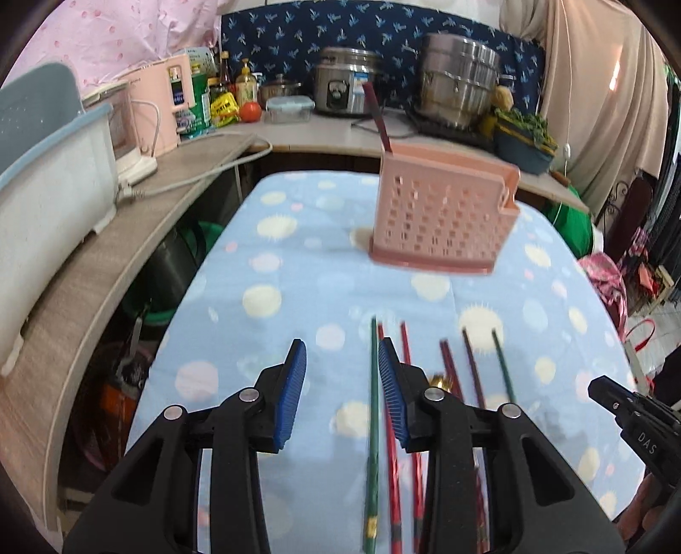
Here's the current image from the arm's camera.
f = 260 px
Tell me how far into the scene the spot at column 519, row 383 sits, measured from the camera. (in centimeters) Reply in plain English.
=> Around 22.2 centimeters.
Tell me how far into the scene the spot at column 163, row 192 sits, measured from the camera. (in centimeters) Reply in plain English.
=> Around 33.5 centimeters.
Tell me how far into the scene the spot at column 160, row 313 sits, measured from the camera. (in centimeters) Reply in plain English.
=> Around 44.3 centimeters.
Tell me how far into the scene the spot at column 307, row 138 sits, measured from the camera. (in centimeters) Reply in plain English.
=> Around 60.2 centimeters.
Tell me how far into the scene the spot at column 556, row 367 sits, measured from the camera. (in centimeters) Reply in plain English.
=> Around 22.8 centimeters.
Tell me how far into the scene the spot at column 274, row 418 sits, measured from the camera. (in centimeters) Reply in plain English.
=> Around 6.8 centimeters.
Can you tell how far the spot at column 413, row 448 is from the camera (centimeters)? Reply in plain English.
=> Close to 6.2 centimeters.
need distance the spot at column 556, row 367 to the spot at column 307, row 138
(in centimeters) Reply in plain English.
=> The distance is about 69.5 centimeters.
